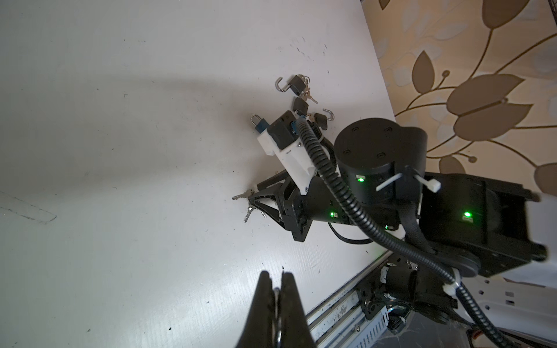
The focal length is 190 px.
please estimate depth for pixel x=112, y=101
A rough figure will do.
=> Looks like 26 cm.
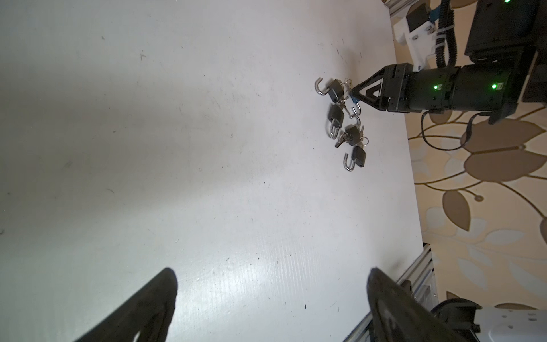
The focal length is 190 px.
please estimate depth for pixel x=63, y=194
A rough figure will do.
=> Looks like 14 cm.
